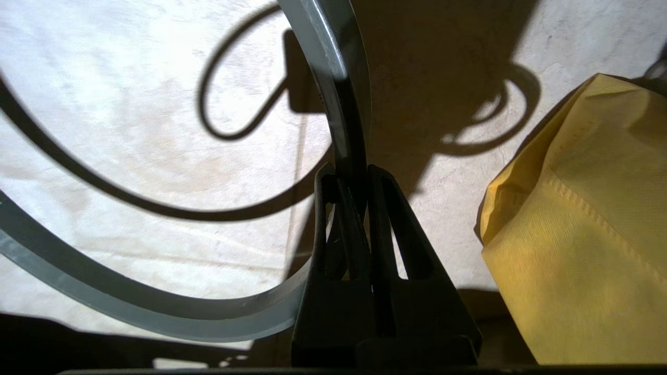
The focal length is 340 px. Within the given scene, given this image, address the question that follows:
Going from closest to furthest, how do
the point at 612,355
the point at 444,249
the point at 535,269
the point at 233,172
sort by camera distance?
the point at 612,355 < the point at 535,269 < the point at 233,172 < the point at 444,249

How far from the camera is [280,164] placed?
25.3 centimetres

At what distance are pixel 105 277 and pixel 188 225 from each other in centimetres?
8.7

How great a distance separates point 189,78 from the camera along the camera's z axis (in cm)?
21.2

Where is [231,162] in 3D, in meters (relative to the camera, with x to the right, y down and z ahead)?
(-0.077, -0.020, 0.251)

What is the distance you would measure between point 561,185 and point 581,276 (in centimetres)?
5.4

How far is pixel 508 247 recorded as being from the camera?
23.8 centimetres

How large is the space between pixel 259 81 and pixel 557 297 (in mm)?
237

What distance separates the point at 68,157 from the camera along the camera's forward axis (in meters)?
0.25

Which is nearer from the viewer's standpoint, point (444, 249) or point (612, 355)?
point (612, 355)

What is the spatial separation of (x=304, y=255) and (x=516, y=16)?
0.24 meters

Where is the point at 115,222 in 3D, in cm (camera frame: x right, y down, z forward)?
(-18.7, 2.8, 28.6)

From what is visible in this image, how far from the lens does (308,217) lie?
11.20 inches

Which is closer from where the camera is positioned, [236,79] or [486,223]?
[236,79]

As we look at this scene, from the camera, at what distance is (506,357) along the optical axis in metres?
0.35

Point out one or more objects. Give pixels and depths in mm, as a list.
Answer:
- yellow bag (583, 234): 187 mm

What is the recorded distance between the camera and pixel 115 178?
25.9cm

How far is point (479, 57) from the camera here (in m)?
0.21
